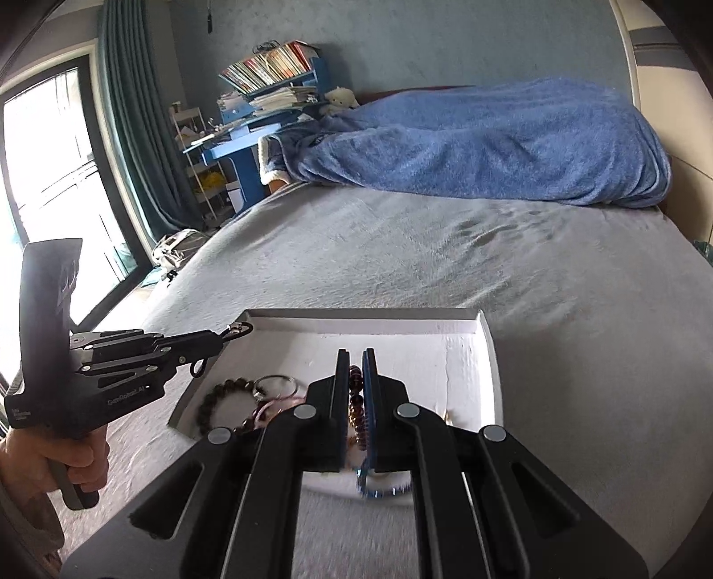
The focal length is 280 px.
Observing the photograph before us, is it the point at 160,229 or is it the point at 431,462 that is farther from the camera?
the point at 160,229

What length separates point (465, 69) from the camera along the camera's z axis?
3.266 ft

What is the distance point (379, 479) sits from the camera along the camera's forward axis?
17.6 cm

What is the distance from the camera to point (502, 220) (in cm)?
49.4

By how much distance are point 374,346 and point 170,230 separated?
1.858 m

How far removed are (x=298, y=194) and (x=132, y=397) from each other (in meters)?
0.783

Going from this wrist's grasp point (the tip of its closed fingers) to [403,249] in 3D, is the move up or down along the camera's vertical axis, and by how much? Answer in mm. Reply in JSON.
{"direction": "up", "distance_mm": 108}

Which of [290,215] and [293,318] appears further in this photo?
[290,215]

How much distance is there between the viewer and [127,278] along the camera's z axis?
4.946 feet

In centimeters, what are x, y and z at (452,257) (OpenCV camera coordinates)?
(15.4, -5.4, 40.4)

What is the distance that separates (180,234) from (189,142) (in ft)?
2.476

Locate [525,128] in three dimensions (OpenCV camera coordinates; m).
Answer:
(0.505, -0.480, 0.579)

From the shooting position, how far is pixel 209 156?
4.397 ft

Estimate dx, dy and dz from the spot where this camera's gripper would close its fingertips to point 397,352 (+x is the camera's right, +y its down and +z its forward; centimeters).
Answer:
(4.4, 2.6, 14.9)

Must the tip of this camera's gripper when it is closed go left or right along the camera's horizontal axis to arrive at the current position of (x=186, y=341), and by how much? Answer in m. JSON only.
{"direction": "left", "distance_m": 0.120}

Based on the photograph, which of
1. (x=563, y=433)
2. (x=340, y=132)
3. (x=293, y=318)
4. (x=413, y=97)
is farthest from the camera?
(x=340, y=132)

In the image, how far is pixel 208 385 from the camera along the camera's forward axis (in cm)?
26.8

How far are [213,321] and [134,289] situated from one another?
5.692 ft

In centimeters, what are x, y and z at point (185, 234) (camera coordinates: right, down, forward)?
(-103.3, -35.4, 144.1)

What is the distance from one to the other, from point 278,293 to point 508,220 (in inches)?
18.52

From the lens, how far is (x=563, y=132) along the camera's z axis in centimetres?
49.9

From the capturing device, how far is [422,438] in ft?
0.210

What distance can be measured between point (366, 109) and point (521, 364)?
1.113m

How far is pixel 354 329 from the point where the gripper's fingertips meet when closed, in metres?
0.180

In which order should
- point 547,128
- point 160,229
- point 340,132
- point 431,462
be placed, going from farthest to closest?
1. point 160,229
2. point 340,132
3. point 547,128
4. point 431,462

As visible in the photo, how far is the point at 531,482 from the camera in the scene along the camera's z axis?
1.76 inches

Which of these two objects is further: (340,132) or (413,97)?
(340,132)
